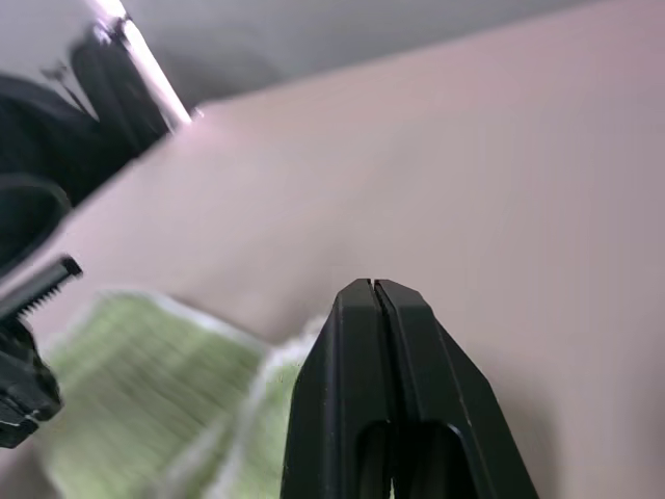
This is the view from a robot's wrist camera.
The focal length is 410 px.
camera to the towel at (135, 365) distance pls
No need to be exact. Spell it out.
Twenty-seven centimetres.

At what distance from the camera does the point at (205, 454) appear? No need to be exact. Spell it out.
Twenty centimetres.

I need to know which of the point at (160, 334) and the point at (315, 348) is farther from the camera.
The point at (160, 334).

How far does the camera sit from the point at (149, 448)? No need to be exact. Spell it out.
Twenty-one centimetres.

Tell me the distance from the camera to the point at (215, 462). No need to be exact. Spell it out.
Nineteen centimetres.

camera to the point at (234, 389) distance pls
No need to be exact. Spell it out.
Twenty-two centimetres.

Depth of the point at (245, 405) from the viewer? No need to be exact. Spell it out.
Twenty-one centimetres.

